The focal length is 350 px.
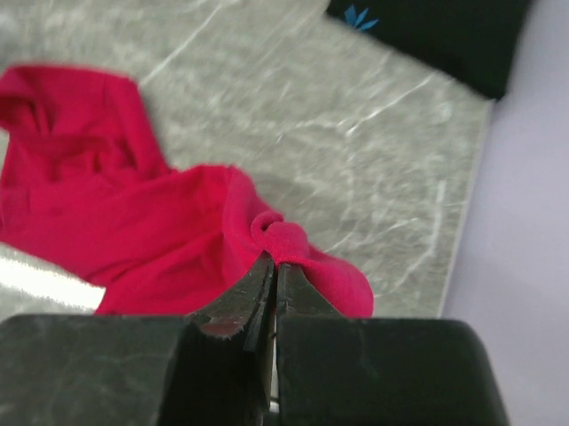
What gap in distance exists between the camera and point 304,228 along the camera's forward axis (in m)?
0.411

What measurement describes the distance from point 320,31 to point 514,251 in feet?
1.158

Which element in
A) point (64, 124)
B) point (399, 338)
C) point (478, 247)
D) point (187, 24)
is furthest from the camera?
point (478, 247)

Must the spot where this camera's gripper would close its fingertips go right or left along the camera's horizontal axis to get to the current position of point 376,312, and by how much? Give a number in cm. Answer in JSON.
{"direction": "right", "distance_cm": 10.8}

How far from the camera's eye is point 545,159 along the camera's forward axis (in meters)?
0.394

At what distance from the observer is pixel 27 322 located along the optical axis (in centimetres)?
3.4

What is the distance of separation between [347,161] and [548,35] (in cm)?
32.3

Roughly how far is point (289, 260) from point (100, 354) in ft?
0.310

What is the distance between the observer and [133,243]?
0.332m

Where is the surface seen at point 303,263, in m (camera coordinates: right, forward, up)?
(0.004, 0.125, -0.019)

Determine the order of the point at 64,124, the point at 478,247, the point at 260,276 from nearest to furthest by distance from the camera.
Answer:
1. the point at 260,276
2. the point at 64,124
3. the point at 478,247

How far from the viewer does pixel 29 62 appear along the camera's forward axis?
1.200 ft

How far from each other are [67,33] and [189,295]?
0.316 meters

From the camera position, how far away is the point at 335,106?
435mm

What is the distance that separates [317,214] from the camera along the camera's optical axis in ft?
1.367

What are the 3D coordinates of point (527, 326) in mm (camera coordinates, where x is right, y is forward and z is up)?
(238, 347, -116)

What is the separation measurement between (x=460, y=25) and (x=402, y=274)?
342 millimetres

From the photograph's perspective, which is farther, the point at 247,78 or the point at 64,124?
the point at 247,78

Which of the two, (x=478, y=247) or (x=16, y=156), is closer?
(x=16, y=156)

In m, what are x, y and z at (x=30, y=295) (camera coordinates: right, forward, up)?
(-0.261, 0.345, -0.085)

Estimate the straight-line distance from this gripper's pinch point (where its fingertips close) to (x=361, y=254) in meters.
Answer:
0.291

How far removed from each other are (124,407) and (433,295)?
0.463m

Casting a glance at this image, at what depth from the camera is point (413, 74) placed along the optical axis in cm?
46.4

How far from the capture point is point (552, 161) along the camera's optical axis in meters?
0.384

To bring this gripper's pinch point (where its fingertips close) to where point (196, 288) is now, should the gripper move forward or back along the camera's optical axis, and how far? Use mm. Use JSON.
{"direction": "forward", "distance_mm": 208}

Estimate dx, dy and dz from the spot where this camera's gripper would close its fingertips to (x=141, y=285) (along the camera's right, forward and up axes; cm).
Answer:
(-13.6, 18.0, -5.2)

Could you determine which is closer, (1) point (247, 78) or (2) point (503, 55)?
(1) point (247, 78)
